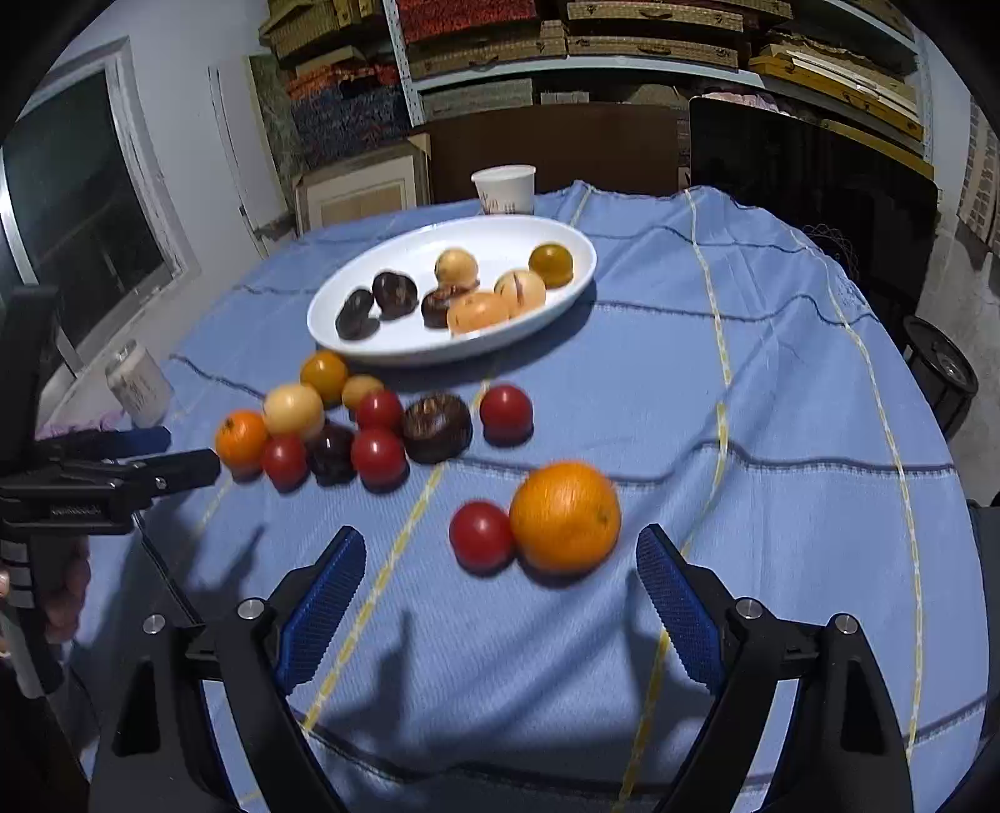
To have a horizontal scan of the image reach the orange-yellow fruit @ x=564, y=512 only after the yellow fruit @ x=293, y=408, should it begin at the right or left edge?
Left
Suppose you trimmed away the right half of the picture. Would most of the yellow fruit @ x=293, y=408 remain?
Yes
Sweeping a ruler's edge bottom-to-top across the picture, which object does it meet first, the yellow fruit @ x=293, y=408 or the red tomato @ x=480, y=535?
The red tomato
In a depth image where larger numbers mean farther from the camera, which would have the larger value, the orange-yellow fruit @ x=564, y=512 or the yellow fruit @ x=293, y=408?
The yellow fruit
